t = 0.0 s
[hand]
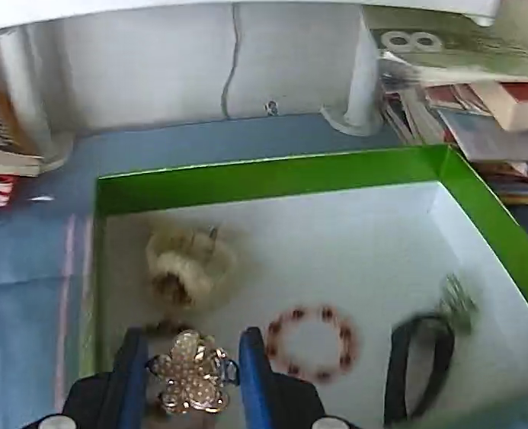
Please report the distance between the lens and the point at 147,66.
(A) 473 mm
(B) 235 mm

A

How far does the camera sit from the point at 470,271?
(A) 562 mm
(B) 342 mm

B

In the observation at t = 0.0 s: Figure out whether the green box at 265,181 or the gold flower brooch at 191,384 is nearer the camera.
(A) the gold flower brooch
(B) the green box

A

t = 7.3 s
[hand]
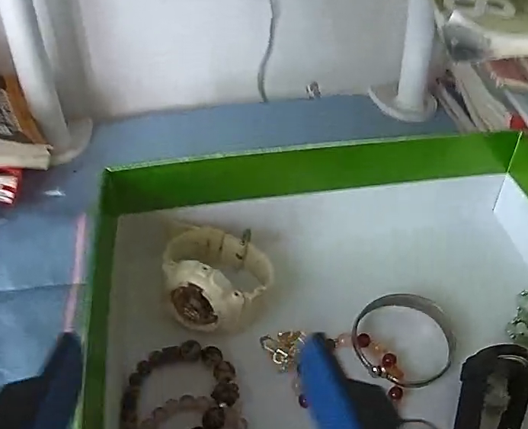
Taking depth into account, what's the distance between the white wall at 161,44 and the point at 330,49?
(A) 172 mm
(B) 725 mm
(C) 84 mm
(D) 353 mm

A

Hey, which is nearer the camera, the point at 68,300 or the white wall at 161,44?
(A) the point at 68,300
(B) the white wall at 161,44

A

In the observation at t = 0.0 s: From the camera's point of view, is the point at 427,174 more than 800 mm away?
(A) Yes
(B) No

B

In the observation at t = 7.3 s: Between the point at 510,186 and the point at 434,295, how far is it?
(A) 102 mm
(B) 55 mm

A

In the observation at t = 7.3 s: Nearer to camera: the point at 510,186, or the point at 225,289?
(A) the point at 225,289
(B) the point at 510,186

A

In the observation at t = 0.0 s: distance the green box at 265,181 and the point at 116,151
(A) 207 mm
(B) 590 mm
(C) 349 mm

A

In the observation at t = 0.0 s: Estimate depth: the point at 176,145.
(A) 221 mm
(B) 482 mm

B

